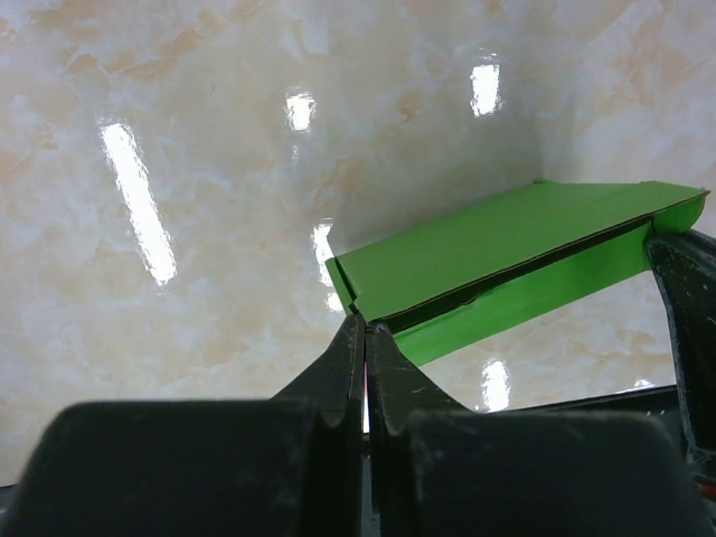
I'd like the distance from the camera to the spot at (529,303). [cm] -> It's about 17.0 cm away.
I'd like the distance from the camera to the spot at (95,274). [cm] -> It's about 24.9 cm away.
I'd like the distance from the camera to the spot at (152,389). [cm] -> It's about 28.0 cm away.
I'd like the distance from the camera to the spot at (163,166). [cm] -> It's about 22.8 cm away.
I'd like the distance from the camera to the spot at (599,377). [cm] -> It's about 29.8 cm away.
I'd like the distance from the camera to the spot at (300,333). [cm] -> It's about 27.1 cm away.
